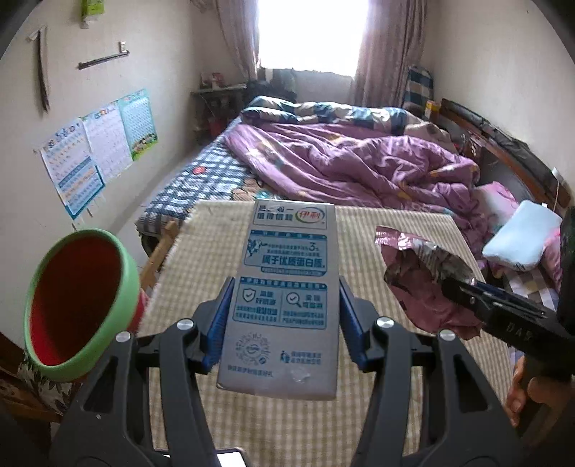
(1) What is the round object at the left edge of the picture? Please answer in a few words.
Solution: A green and red bowl
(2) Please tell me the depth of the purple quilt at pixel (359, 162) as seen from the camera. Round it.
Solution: 97 centimeters
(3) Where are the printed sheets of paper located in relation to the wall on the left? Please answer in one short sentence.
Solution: The printed sheets are on the wall.
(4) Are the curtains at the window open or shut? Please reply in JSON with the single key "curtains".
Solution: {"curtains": "open"}
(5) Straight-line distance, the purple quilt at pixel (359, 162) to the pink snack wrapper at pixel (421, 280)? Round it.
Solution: 91 centimeters
